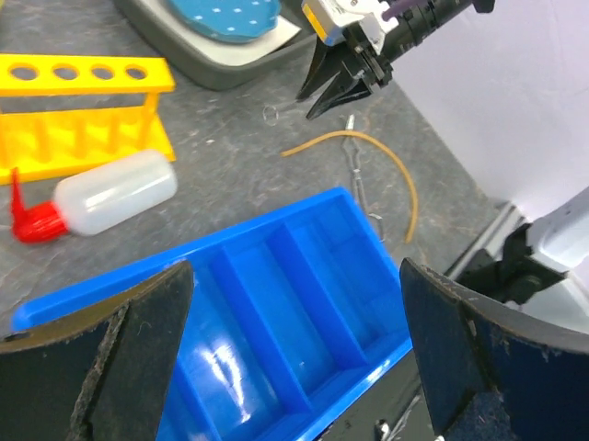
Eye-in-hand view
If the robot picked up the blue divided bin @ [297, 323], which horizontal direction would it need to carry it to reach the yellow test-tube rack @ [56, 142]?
left
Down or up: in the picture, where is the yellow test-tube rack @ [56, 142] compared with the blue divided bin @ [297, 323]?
up
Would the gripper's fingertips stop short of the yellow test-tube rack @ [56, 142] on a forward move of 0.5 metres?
No
